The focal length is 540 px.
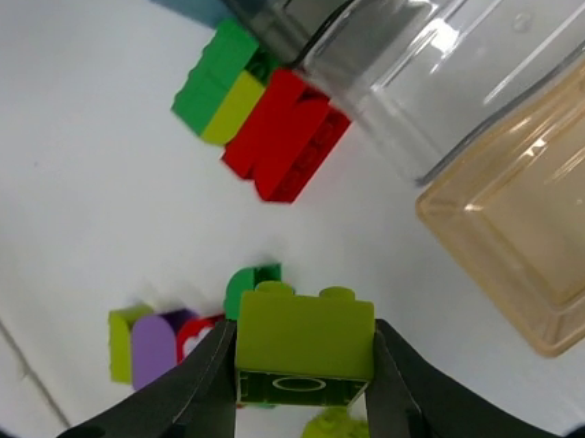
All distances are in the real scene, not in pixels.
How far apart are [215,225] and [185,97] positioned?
0.080 meters

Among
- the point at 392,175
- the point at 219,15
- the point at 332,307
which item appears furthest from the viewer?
the point at 219,15

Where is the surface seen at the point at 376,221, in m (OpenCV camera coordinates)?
(0.046, 0.001, 0.294)

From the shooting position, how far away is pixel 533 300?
24.9cm

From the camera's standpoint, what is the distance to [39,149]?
43.3 centimetres

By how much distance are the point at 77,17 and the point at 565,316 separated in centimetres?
38.1

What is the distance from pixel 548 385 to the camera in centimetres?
25.0

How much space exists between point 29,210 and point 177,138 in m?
0.163

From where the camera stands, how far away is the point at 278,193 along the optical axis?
11.84 inches

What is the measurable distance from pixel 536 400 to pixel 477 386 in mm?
28

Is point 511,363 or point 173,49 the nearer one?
point 511,363

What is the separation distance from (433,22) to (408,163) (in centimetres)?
7.2

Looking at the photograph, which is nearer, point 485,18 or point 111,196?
point 485,18

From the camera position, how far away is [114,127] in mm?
391

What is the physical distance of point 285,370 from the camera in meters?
0.116

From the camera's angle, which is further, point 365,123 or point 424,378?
point 365,123

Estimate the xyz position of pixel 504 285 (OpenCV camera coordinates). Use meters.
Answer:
(0.093, 0.029, 0.231)

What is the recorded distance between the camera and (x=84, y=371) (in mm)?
411

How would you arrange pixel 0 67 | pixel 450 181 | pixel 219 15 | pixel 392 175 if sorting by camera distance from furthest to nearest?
pixel 0 67 → pixel 219 15 → pixel 392 175 → pixel 450 181

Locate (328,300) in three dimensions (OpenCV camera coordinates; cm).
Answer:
(0.8, 1.9, 12.3)

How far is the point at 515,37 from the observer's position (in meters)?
0.258

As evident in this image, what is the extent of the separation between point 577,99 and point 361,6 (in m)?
0.108

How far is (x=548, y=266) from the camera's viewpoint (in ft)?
0.822
